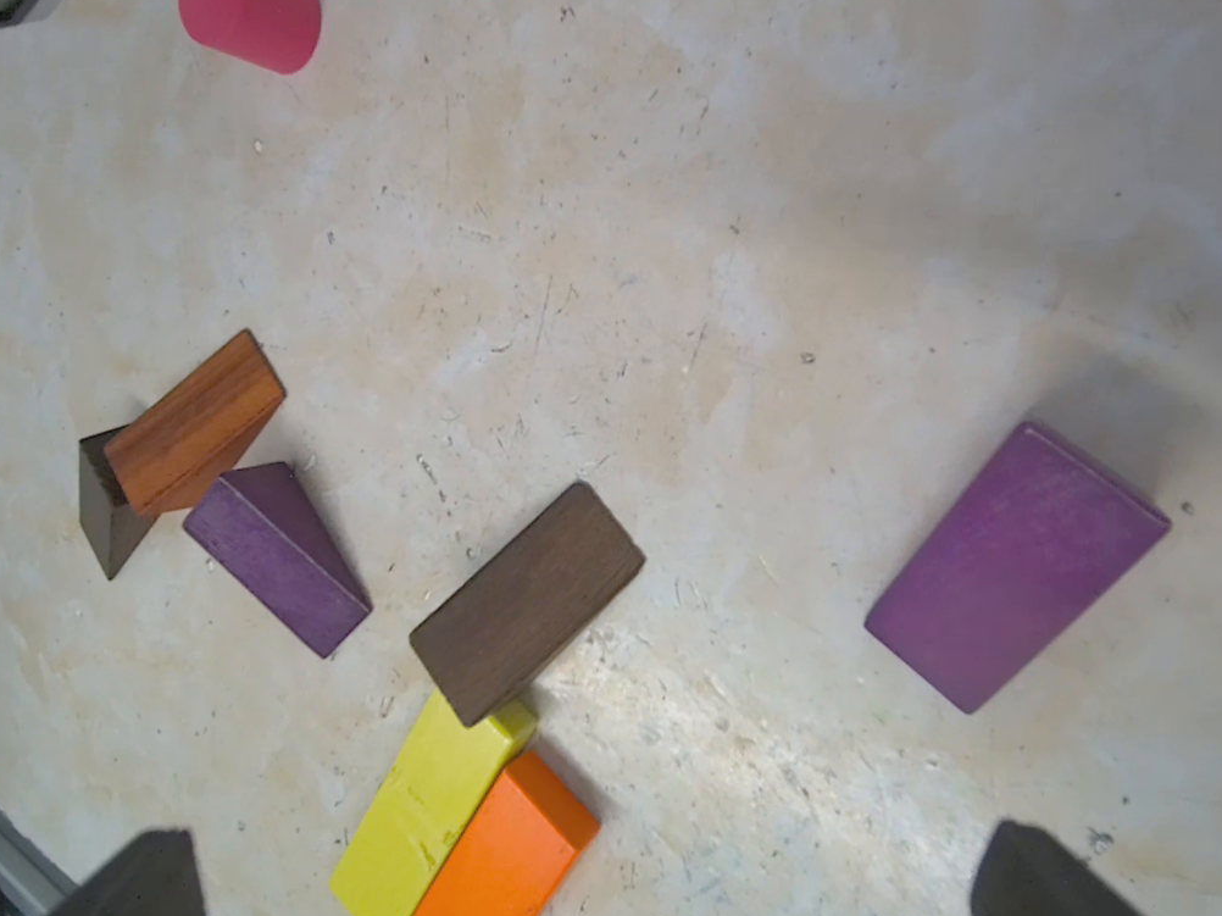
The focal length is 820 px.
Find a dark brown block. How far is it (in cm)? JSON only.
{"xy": [566, 565], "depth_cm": 22.4}
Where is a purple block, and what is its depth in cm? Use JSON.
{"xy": [1045, 529], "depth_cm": 15.8}
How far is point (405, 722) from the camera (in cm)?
26.6
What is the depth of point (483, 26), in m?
0.239
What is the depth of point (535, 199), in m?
0.233
